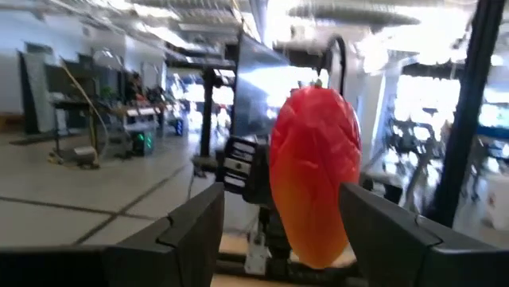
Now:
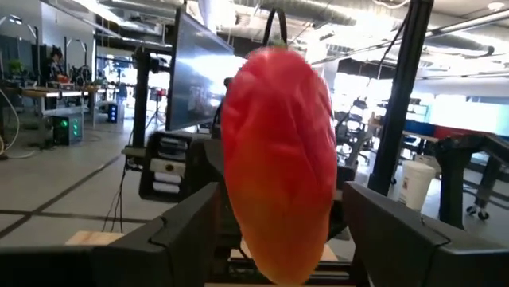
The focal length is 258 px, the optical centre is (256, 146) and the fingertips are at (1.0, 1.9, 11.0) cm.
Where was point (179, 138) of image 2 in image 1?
[247, 143]
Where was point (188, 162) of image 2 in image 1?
[252, 162]
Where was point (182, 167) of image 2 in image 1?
[248, 166]
